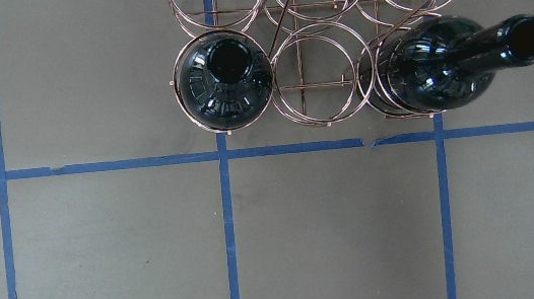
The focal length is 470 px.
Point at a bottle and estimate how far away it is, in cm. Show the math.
Pixel: (445, 61)
Edges: (455, 17), (456, 106)
Size in pixels = sqrt((456 - 455)**2 + (106 - 17)**2) = 89 px
Real size ~ 6.6 cm
Depth = focal length * real size / size in pixels = 470 * 6.6 / 89 = 34.9 cm
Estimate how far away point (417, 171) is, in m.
0.515
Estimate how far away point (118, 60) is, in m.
0.514
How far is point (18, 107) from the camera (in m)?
0.515
